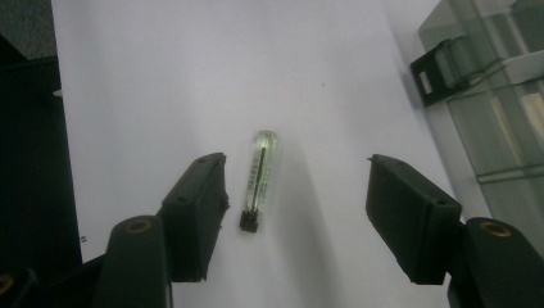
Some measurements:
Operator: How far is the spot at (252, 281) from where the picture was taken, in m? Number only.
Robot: 0.139
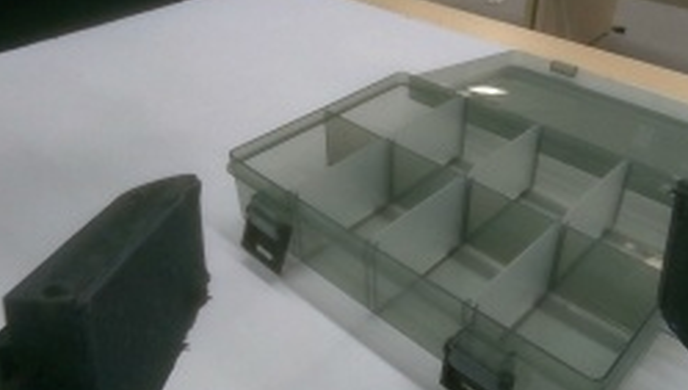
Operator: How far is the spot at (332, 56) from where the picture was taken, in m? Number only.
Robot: 0.483
